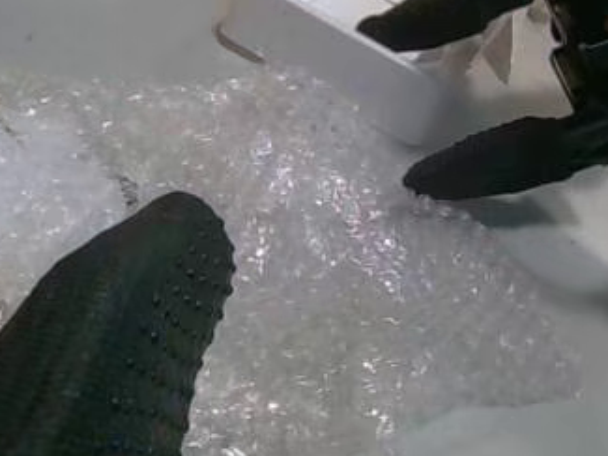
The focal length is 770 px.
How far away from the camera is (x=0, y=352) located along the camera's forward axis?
7.1cm

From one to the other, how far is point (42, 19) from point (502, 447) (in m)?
0.232

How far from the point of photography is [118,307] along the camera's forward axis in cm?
7.5

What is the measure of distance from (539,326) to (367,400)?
0.222 feet

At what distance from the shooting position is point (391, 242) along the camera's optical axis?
248 mm

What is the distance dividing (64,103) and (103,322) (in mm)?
211

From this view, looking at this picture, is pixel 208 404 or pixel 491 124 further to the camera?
pixel 491 124

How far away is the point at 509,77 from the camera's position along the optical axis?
1.127ft

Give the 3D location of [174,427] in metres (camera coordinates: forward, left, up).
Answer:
(0.087, 0.014, -0.022)

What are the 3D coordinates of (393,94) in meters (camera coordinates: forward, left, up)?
(0.295, -0.035, 0.052)

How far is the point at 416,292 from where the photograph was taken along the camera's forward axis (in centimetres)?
23.7

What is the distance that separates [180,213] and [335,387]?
0.420ft

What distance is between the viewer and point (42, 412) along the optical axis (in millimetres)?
65

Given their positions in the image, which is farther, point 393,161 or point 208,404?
point 393,161

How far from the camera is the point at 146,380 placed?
0.079m

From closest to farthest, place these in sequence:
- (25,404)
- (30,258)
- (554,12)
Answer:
(25,404) → (30,258) → (554,12)

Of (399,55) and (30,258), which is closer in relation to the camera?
(30,258)

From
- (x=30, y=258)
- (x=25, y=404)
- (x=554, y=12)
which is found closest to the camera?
(x=25, y=404)

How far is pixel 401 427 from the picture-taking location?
0.688 feet

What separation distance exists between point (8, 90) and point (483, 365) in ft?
0.599

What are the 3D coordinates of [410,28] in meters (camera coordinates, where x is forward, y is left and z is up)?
(0.302, -0.043, 0.081)

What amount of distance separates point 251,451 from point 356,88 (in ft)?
0.521

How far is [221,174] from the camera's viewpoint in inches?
9.67
